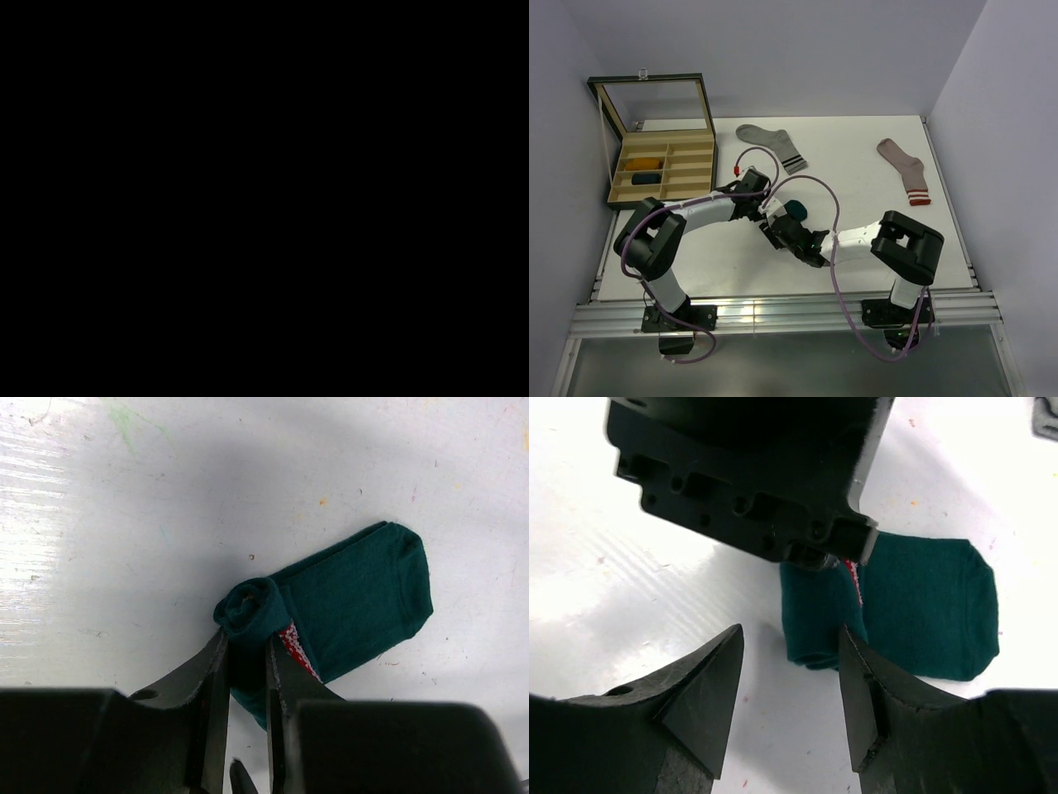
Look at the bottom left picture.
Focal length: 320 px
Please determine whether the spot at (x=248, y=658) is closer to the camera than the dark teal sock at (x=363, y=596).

yes

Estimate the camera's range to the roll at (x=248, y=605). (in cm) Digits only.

14.4

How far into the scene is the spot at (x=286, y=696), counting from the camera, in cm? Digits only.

7.4

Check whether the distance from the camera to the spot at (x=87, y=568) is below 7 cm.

no

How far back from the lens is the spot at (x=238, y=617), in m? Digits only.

0.140

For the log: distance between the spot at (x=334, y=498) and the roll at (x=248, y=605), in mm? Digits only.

68

